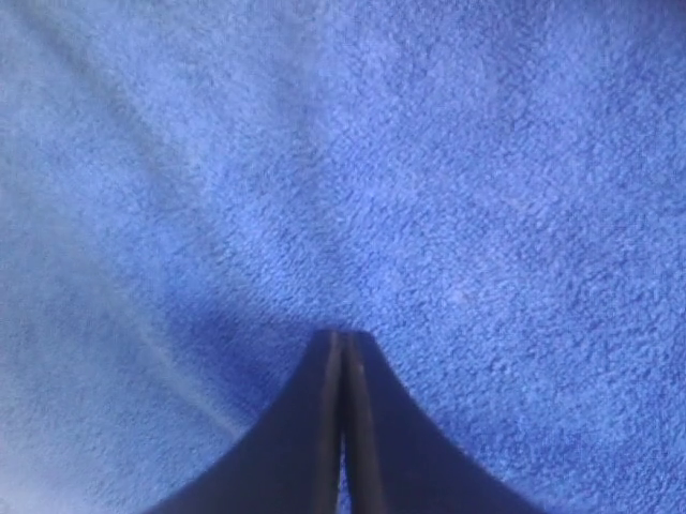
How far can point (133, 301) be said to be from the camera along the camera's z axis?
0.119 metres

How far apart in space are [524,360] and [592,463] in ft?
0.081

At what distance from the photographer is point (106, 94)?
4.45 inches

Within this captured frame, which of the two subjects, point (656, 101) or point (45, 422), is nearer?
point (656, 101)

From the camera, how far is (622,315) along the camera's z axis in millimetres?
103

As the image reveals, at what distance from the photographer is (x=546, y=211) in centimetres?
10.2

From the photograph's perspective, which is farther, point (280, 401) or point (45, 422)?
point (45, 422)

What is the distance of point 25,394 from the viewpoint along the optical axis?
122 millimetres

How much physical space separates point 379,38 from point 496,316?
0.060 meters

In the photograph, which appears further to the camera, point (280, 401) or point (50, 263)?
point (50, 263)

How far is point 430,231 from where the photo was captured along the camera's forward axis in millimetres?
106

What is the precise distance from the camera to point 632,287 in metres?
0.101

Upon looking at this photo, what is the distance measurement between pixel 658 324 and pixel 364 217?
0.060m

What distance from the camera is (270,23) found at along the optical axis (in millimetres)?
106

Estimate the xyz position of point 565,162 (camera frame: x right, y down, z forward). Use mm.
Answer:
(42, -14, 100)

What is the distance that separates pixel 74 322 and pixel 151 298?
0.019 metres

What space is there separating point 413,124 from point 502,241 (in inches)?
1.14

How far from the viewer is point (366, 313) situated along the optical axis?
0.363 ft

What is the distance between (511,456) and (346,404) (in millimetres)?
38

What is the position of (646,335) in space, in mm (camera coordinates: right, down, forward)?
(58, 19, 102)

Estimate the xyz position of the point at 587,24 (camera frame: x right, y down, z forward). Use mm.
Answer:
(44, -38, 96)
